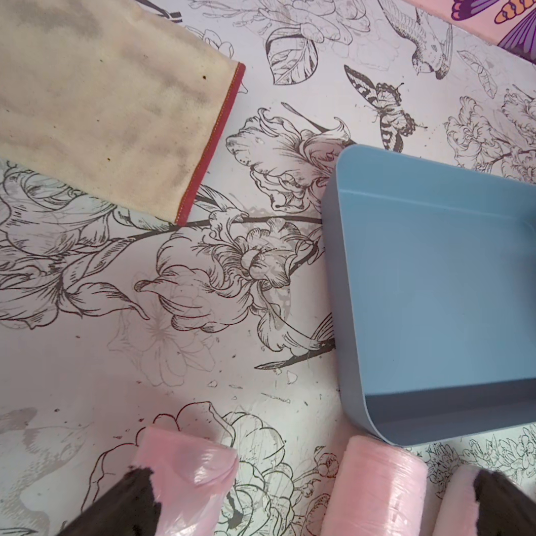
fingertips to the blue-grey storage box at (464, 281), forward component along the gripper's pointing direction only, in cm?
About 20.4 cm

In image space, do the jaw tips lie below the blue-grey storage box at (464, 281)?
Yes

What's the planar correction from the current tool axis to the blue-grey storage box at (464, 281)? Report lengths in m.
Right by 0.125 m; down by 0.032 m

